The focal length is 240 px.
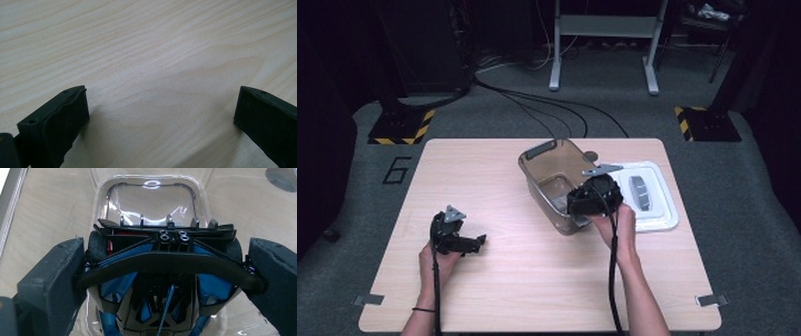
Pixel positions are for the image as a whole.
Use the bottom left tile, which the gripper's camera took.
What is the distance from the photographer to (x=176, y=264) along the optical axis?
0.074 m

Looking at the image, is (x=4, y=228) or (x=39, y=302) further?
(x=4, y=228)

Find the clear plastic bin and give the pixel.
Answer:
(21, 204)

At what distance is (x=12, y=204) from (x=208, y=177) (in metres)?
0.223

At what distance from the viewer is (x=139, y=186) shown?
0.951 ft

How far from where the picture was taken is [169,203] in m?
0.280

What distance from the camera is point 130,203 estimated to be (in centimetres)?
27.8

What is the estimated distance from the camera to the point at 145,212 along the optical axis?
0.273m

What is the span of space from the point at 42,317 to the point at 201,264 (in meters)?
0.048

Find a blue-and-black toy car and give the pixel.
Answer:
[162, 281]

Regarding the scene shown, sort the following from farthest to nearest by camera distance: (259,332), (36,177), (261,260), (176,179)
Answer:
(176,179) → (259,332) → (36,177) → (261,260)

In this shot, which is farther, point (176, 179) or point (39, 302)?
point (176, 179)

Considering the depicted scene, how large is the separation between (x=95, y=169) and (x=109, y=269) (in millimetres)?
222

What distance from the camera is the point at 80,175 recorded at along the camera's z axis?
24.4 cm

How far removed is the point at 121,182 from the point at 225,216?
0.423 ft

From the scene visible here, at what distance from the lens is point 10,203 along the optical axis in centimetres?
12.3

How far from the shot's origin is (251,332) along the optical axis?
220 mm

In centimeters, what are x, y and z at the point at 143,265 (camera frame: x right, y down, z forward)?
(-0.2, 0.4, 7.4)

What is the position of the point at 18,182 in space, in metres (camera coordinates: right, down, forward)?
(-0.071, -0.037, 0.127)
